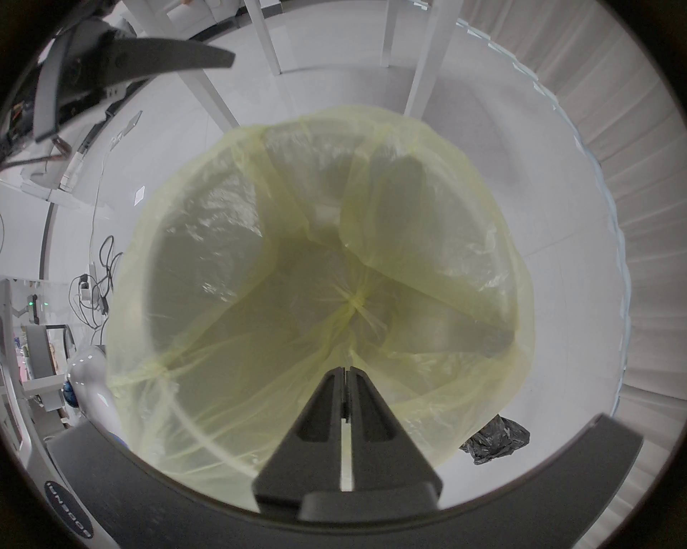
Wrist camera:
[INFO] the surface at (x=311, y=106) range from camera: 358 millimeters.
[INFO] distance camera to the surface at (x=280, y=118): 359 millimeters.
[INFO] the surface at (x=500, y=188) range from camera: 317 millimeters.
